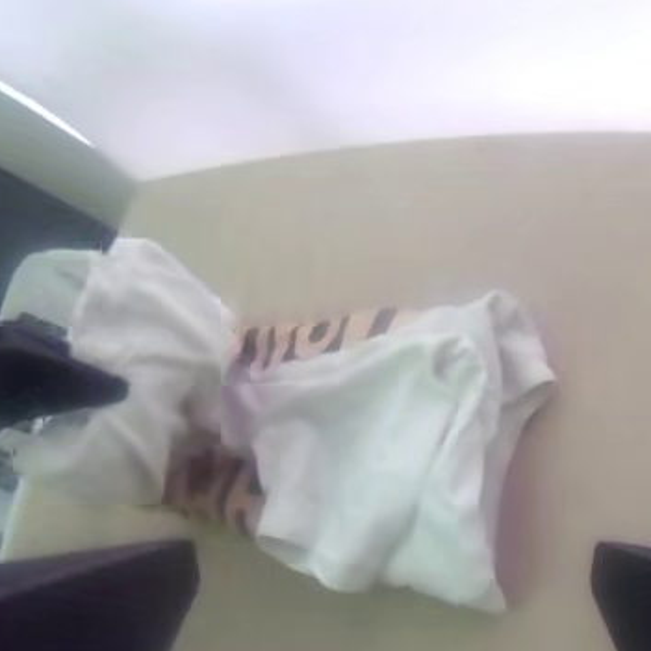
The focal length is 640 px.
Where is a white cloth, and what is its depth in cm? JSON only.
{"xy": [377, 423], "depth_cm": 44.8}
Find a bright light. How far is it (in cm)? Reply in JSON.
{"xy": [67, 128], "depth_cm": 106.3}
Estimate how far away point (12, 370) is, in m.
0.309
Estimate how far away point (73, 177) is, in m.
1.348
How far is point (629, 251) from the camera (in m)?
0.415
